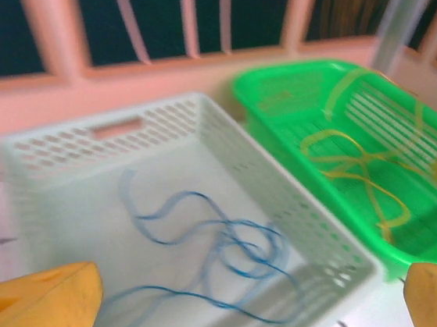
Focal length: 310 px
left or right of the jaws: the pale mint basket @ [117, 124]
Left
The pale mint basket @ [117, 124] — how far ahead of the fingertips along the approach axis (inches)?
12.3 inches
